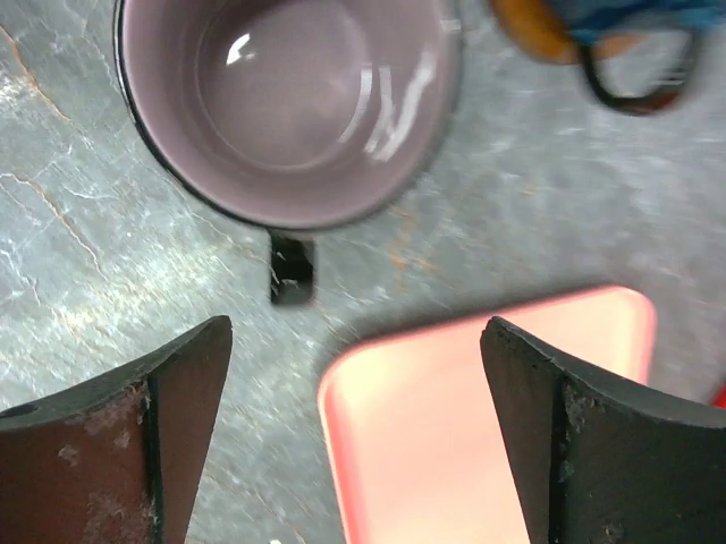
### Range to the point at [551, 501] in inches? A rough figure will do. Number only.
4

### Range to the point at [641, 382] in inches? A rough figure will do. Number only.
13

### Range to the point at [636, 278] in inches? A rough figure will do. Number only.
11

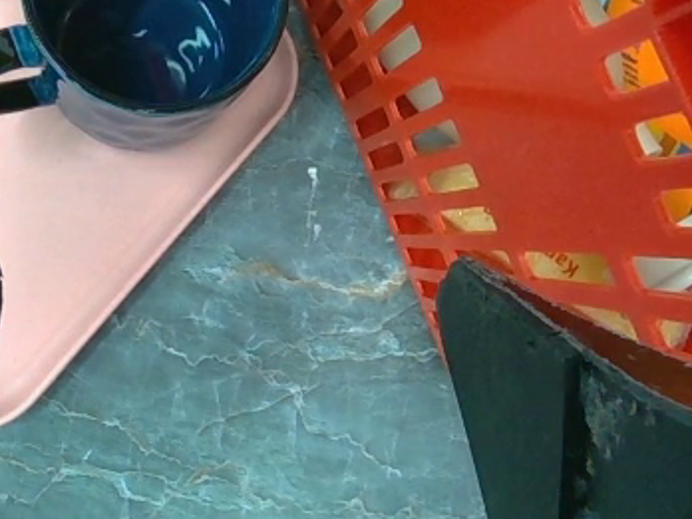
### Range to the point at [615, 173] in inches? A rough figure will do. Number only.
7

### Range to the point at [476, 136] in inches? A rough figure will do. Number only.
9

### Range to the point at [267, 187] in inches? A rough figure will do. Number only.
13

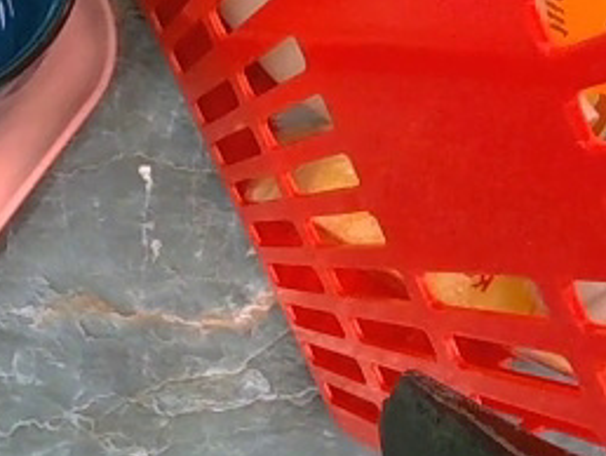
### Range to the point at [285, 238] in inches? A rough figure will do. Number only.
11

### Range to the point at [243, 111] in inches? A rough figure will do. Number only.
10

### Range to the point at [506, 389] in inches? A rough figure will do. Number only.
8

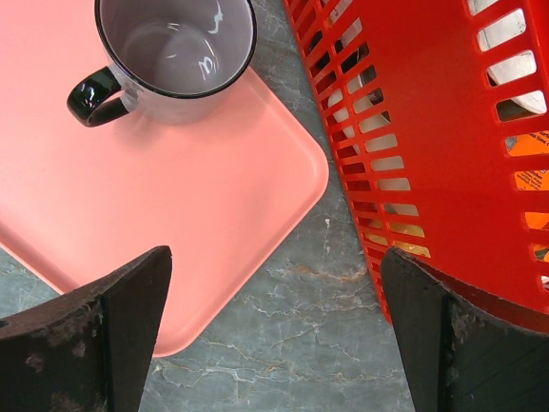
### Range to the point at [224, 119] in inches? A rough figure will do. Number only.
12

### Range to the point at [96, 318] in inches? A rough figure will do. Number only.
4

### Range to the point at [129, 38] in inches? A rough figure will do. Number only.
10

